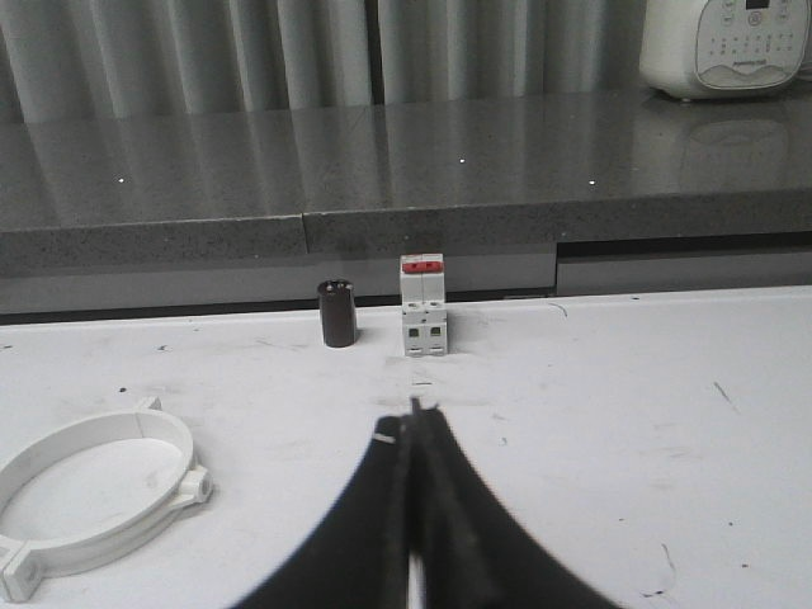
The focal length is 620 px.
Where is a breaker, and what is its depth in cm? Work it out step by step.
Location: (424, 316)
Opposite edges: (421, 254), (426, 354)
Apparent size = √((426 - 421)² + (354 - 254)²) = 100 px
Actual size ≈ 8.1 cm
Depth = focal length × actual size / apparent size = 620 × 8.1 / 100 = 50.2 cm
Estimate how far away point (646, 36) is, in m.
0.939
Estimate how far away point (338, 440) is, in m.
0.417
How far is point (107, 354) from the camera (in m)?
0.543
